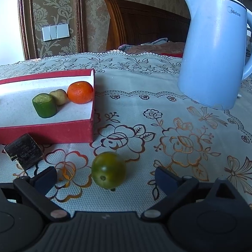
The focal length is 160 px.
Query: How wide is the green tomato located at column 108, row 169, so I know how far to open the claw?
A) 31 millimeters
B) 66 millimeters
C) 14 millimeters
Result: A) 31 millimeters
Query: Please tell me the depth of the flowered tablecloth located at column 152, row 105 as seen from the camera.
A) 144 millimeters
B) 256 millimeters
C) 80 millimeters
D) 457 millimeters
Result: B) 256 millimeters
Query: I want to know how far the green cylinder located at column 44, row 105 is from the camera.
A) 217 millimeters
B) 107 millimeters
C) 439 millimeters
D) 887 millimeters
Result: A) 217 millimeters
